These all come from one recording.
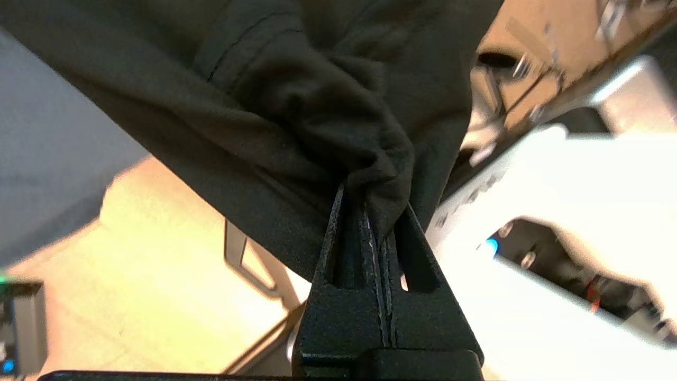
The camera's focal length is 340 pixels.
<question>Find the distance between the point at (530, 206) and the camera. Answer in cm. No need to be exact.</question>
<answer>28cm</answer>
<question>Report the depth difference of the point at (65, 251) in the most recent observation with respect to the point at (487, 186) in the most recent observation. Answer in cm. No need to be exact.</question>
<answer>59cm</answer>
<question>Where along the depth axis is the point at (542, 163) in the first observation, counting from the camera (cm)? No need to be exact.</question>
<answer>27cm</answer>
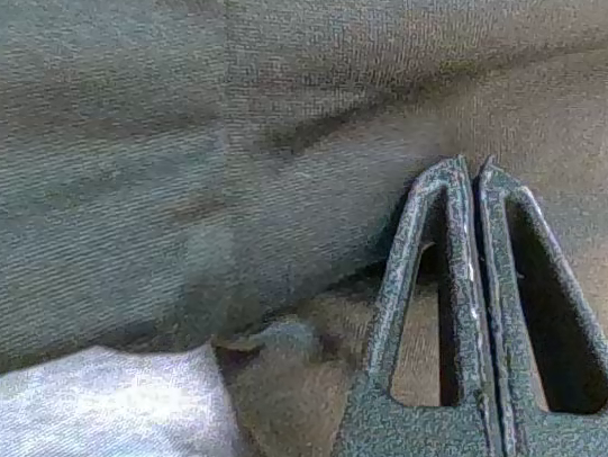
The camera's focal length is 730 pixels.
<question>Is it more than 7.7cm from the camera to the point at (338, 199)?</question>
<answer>Yes</answer>
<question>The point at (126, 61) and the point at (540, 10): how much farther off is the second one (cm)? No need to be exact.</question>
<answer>2cm</answer>
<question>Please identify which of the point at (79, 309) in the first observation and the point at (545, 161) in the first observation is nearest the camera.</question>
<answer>The point at (545, 161) in the first observation</answer>
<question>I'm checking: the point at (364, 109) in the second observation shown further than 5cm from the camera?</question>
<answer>Yes</answer>
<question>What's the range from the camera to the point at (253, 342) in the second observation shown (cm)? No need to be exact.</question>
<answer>12cm</answer>
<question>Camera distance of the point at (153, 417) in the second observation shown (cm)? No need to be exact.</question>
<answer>12cm</answer>
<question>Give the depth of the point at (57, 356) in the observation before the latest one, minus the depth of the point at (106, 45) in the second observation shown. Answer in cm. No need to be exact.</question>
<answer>85cm</answer>
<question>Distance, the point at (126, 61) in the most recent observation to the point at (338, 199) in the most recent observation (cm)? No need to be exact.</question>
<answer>4cm</answer>
